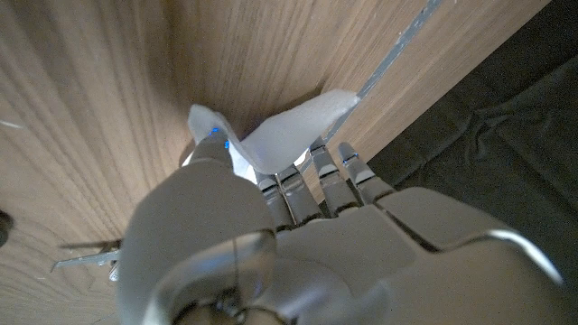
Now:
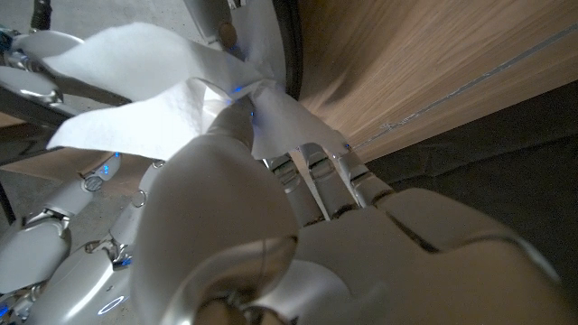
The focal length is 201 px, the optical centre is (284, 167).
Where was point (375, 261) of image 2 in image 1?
on the gripper
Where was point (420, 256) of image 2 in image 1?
on the gripper
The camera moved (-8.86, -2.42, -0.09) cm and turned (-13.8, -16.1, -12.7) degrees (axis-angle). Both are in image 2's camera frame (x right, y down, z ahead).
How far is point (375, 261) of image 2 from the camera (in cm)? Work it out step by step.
Same point in image 1: it moves with the camera, so can't triangulate
Depth by eye ≈ 5.4 cm
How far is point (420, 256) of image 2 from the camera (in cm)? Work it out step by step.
Same point in image 1: it moves with the camera, so can't triangulate
Depth by eye ≈ 5.2 cm
